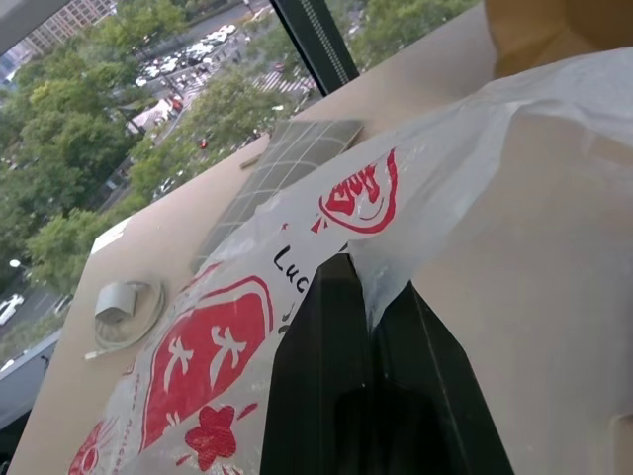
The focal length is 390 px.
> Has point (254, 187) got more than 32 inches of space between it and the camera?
no
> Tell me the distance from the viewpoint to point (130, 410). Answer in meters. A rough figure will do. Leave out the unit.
0.15
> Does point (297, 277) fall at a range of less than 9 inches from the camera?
yes
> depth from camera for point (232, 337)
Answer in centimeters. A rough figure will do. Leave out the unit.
13
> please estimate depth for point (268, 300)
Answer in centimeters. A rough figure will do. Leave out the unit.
13
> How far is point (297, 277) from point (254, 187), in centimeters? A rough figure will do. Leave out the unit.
33
